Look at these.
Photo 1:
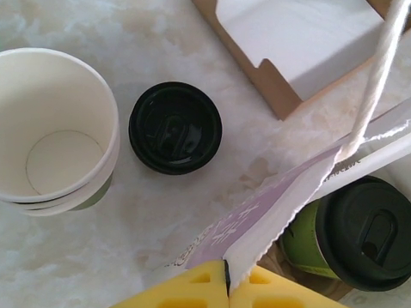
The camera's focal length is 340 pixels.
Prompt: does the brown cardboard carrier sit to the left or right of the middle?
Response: Right.

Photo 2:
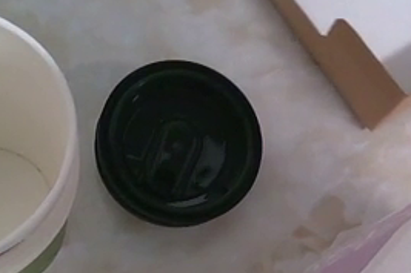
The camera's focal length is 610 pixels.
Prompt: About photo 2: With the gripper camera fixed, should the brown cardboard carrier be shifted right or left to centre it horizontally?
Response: Left.

